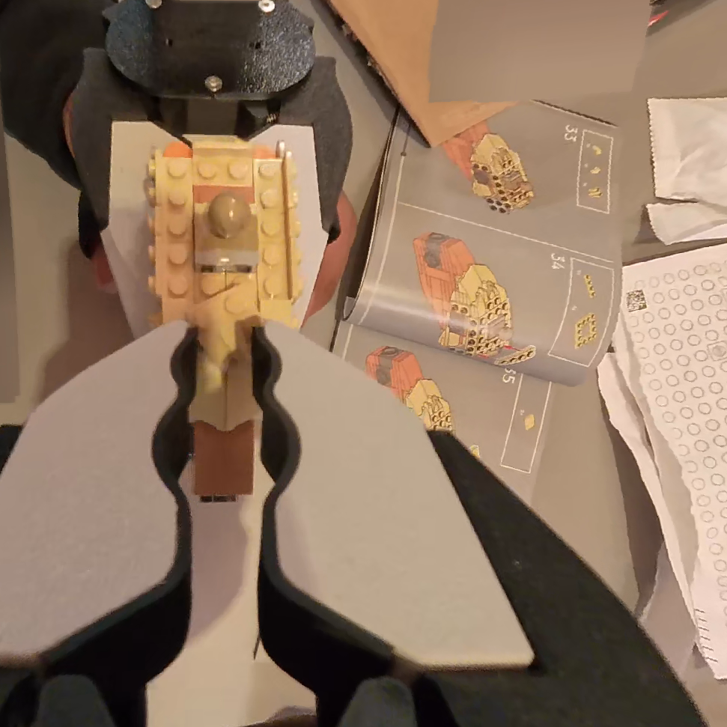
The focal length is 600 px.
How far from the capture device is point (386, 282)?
307 mm

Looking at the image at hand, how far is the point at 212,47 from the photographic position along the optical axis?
20.2cm

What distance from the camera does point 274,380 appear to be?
10.5 centimetres

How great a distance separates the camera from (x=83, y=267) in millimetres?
292

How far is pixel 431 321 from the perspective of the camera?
31.6cm

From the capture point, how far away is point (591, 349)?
0.333 m

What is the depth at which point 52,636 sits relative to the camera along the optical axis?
0.191ft

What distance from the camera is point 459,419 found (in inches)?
13.57

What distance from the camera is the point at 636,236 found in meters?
0.392
